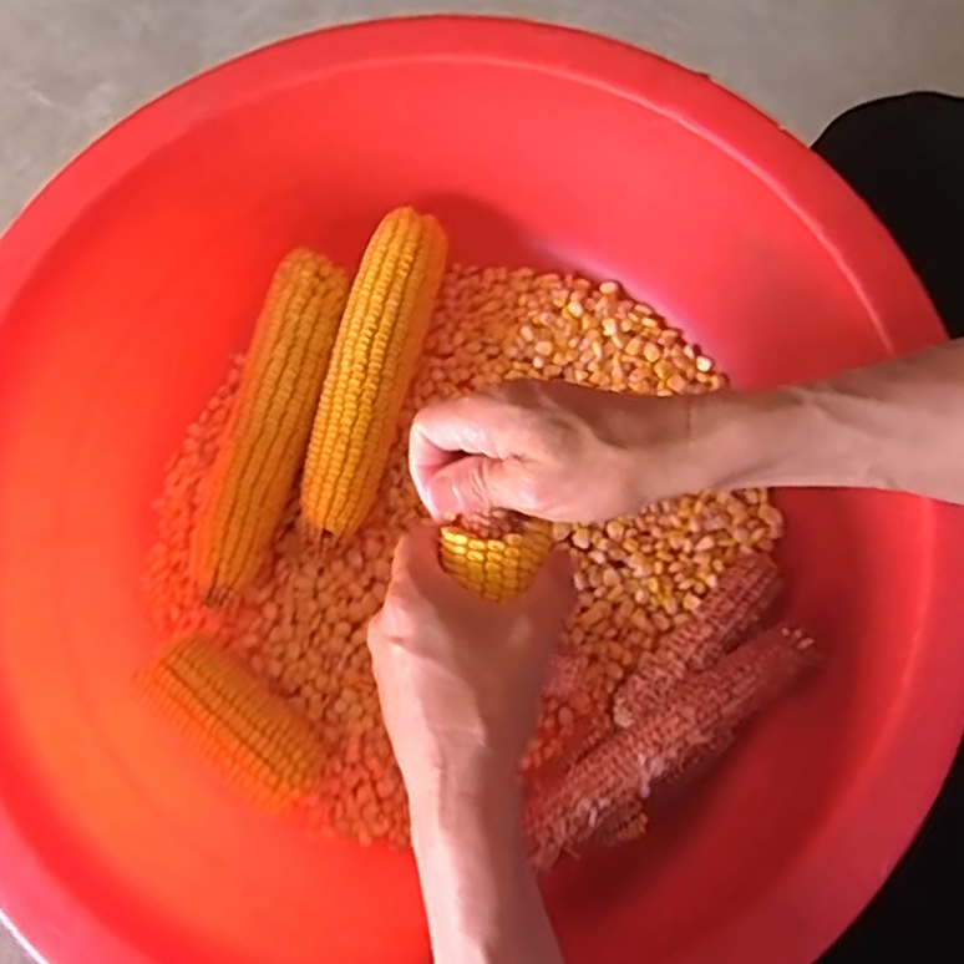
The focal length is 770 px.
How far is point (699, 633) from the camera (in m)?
0.436
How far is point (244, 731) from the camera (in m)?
0.427
